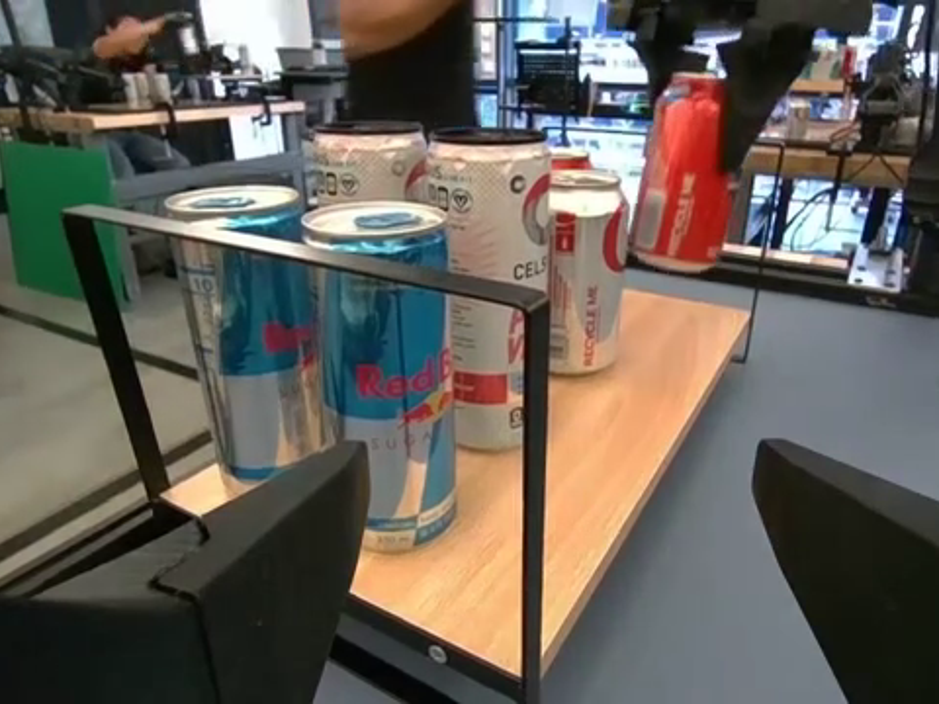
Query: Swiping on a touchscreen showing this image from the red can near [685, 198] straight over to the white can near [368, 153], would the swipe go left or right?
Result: Left.
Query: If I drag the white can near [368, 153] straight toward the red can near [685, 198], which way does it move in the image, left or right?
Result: Right.
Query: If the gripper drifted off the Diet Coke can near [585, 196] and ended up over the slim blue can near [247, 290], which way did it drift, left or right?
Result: Left.
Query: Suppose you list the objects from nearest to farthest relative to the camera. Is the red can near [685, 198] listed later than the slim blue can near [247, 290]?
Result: Yes.
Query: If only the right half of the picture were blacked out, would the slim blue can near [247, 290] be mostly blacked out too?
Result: No.
